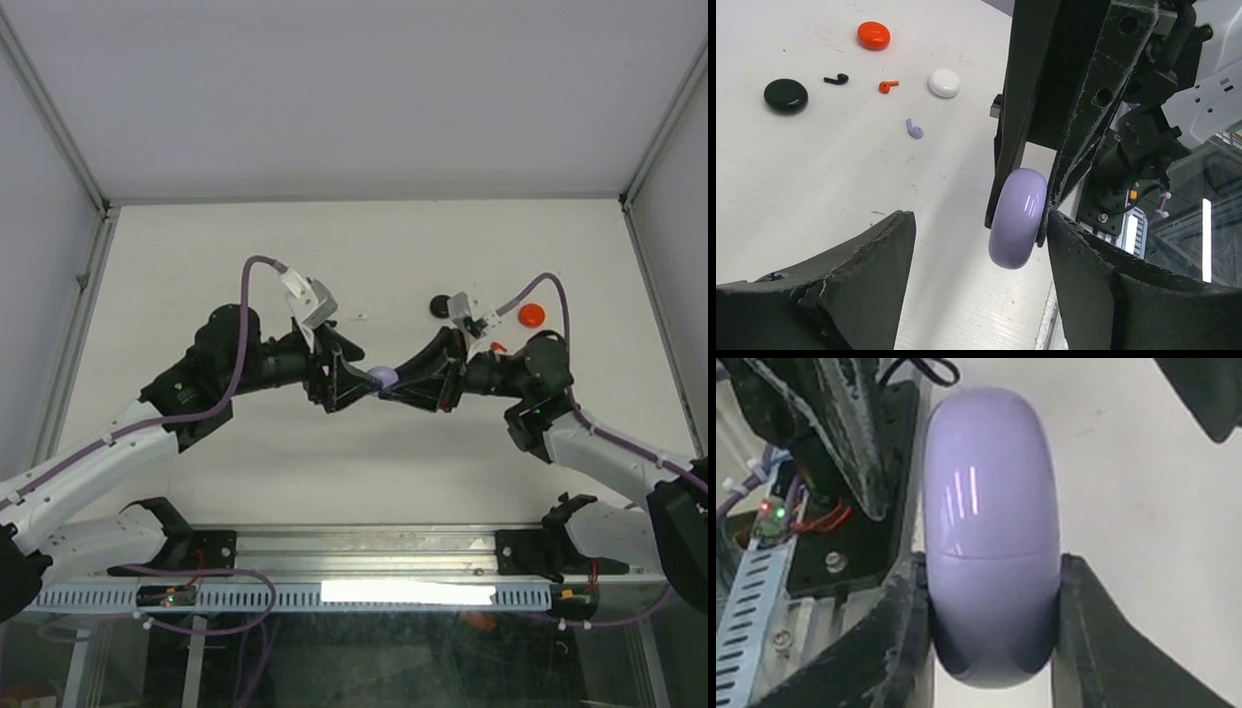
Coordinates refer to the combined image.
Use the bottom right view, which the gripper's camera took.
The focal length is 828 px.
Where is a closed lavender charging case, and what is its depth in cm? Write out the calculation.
Position in the image: (988, 492)
Edges: (993, 386), (993, 688)
Span in pixels = 688 - 386 = 302 px
Physical span ≈ 4.7 cm
Depth = focal length * physical span / span in pixels = 828 * 4.7 / 302 = 12.9 cm
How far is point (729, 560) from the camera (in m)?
0.569
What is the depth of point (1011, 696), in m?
0.403
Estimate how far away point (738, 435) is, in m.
0.769
